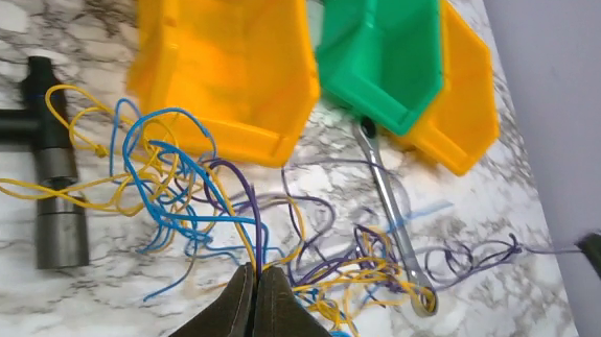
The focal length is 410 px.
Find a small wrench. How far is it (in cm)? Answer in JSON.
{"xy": [424, 304], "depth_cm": 44.3}
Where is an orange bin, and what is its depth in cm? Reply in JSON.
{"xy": [227, 55], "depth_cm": 36.0}
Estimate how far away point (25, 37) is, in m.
0.262
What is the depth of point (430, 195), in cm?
51.5
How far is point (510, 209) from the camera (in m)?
0.656
